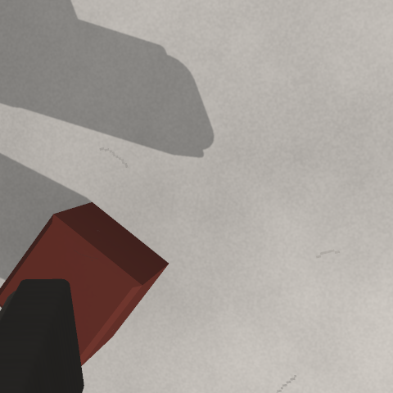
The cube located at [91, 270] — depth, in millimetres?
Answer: The camera is 129 mm from the cube located at [91, 270].
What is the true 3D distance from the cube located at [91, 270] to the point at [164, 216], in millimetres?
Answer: Roughly 26 mm in a straight line.
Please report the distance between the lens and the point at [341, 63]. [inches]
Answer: I'd estimate 5.4 in.
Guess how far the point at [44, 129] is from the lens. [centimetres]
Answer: That's 15.3 cm.
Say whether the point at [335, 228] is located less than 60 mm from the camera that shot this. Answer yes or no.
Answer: no
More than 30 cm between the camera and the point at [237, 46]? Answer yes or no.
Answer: no
